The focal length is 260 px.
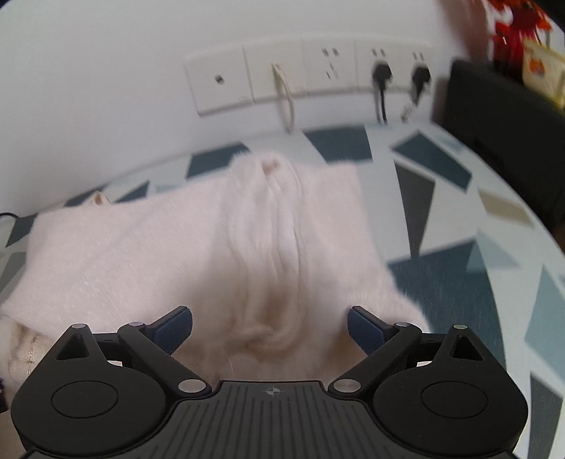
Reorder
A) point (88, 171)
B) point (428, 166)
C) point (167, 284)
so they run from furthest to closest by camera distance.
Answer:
1. point (88, 171)
2. point (428, 166)
3. point (167, 284)

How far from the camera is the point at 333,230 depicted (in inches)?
8.42

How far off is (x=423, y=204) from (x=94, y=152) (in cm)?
49.1

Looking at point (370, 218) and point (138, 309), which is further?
point (370, 218)

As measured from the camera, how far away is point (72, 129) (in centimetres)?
31.7

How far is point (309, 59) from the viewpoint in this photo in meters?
0.320

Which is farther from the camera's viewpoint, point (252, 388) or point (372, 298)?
point (372, 298)

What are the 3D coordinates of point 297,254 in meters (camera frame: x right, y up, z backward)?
(0.020, -0.004, -0.188)

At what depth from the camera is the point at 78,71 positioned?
9.99 inches

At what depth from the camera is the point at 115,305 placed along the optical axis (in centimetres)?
17.0

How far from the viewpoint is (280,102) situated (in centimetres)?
36.9

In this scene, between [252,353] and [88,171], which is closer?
[252,353]

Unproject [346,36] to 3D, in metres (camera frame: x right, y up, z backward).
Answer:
(0.116, 0.319, -0.295)

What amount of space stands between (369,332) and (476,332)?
13.4cm

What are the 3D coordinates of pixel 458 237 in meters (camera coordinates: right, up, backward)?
(0.192, 0.011, -0.222)

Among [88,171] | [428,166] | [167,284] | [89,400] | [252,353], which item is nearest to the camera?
[89,400]

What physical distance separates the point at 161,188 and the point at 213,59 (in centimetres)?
20.1

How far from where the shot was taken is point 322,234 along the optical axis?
0.684ft

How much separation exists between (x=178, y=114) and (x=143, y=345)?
1.241ft

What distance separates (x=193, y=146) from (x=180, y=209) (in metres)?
0.197

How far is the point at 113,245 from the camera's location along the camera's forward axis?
224 millimetres

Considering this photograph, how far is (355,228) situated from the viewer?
214 mm

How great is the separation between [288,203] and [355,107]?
289 millimetres
